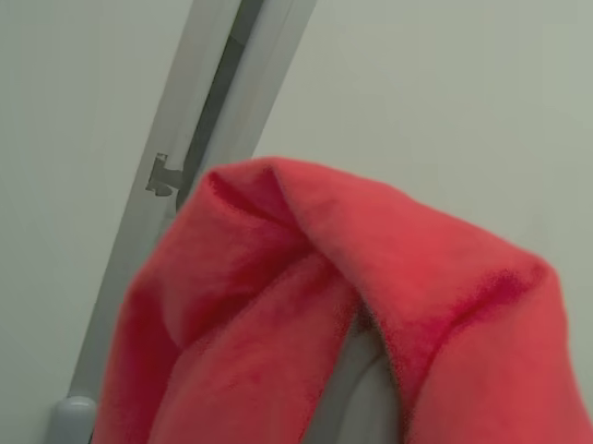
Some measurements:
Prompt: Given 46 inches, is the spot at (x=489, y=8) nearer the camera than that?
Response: Yes.

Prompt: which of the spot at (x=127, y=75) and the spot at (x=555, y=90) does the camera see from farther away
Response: The spot at (x=555, y=90).

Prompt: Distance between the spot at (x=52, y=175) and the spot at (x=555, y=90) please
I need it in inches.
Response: 19.6 inches.

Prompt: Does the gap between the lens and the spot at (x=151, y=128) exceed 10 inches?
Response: Yes.

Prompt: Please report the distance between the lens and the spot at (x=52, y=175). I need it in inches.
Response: 18.4 inches.

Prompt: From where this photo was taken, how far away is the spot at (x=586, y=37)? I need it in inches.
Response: 20.8 inches.

